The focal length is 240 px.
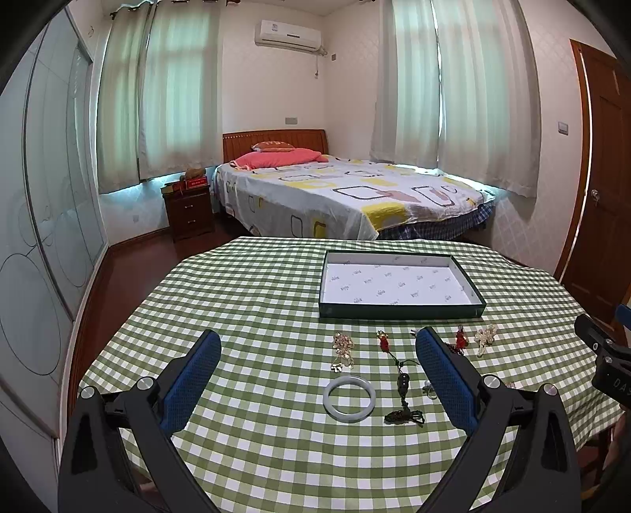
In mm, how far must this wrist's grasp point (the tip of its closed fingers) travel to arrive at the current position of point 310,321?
298

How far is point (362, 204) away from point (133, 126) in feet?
7.390

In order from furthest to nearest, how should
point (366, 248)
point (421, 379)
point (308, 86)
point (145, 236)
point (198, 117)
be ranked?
point (308, 86) > point (145, 236) > point (198, 117) > point (366, 248) > point (421, 379)

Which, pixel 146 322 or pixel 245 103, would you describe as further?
pixel 245 103

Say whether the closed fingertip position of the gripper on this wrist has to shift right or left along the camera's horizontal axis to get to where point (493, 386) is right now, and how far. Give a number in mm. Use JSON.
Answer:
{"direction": "right", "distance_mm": 60}

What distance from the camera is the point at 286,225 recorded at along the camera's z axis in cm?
119.4

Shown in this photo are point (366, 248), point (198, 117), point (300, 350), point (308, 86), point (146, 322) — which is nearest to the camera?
point (300, 350)

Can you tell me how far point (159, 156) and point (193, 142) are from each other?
37.7 cm

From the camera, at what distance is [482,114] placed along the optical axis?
48.70 inches

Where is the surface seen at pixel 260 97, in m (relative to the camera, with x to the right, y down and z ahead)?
(-0.668, -1.910, 2.235)

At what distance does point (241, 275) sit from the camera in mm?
556

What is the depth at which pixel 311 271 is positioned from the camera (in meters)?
0.572

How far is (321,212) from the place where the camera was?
3.098 feet

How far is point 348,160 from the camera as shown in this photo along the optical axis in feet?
8.424

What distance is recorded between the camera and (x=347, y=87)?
229.1 cm

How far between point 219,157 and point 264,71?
47.59 inches

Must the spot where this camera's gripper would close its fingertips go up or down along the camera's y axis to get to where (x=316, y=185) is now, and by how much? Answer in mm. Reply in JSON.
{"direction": "up", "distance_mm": 412}

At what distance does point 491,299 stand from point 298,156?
2208mm

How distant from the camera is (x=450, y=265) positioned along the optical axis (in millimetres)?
559

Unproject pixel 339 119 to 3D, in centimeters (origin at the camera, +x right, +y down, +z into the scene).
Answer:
(24.7, -177.3, 258.3)

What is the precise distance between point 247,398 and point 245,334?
12.8 cm

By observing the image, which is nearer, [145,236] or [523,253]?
[523,253]

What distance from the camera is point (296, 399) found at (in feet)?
0.926

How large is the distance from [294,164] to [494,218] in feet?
6.095

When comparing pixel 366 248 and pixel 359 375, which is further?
pixel 366 248

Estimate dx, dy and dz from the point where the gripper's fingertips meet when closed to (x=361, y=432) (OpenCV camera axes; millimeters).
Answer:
(51, 168, 107)

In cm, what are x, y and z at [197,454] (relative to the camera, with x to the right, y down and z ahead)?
(-14.5, 22.8, 19.4)
